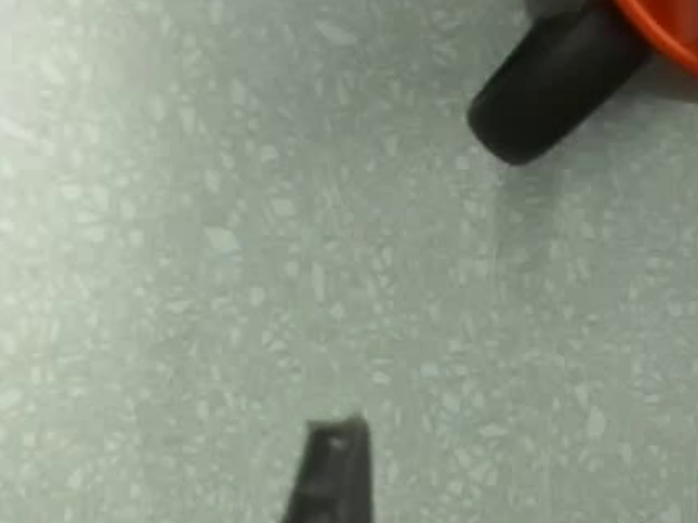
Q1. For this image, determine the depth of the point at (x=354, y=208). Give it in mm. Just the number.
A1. 302

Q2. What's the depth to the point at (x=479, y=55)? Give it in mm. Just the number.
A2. 302

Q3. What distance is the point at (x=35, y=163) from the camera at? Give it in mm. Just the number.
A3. 296

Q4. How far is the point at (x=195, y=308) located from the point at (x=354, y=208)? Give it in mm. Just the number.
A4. 46

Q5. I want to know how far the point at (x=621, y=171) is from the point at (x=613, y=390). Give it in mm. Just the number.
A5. 57

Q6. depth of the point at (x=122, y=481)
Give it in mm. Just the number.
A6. 301

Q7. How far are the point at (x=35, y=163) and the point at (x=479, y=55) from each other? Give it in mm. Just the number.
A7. 111

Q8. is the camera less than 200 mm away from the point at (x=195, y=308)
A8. Nope.

